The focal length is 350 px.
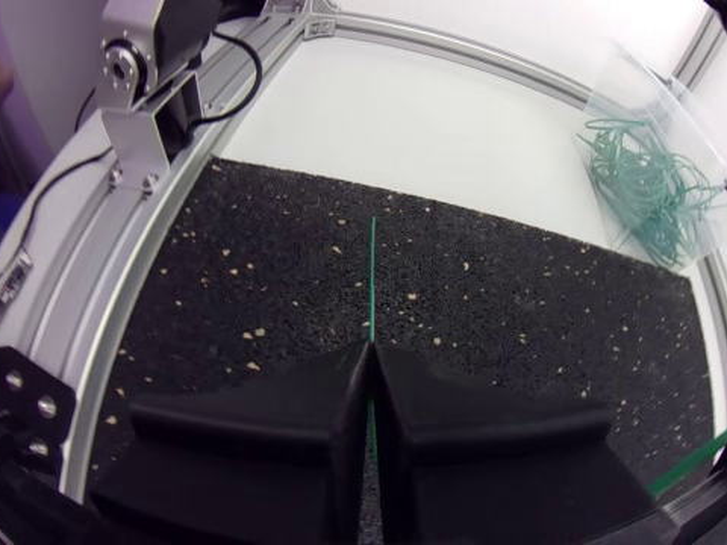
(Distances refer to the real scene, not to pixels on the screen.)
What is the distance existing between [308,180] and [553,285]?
0.229 meters

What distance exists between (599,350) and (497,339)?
0.344ft

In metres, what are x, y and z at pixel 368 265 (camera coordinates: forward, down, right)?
(0.248, -0.005, 0.004)

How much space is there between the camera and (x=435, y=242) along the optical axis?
26.7 centimetres

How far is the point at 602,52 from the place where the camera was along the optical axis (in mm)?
406

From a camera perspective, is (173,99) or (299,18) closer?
(173,99)

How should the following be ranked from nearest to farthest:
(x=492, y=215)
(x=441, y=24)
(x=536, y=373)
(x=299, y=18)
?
(x=536, y=373), (x=492, y=215), (x=299, y=18), (x=441, y=24)

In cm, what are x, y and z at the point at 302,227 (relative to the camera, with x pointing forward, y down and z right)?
(25.7, -3.4, -4.6)

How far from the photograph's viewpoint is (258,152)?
30.7 centimetres

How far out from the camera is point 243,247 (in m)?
0.240

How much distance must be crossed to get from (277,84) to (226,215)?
0.742 feet

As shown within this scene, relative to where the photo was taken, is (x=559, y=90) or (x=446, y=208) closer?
(x=446, y=208)

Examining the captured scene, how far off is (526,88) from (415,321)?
1.619 feet

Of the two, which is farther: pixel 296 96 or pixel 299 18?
pixel 299 18

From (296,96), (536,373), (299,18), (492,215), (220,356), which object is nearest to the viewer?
(220,356)

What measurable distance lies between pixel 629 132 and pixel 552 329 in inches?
10.12

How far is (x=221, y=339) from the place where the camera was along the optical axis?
20.5cm

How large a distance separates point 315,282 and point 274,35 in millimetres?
374

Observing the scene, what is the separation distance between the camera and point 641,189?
0.266 meters

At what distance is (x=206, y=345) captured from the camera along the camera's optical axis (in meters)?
0.201

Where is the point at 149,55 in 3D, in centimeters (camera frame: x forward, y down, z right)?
(14.3, -12.5, -12.8)

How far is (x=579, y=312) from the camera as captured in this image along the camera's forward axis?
254mm

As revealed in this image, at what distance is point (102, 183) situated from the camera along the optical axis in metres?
0.221
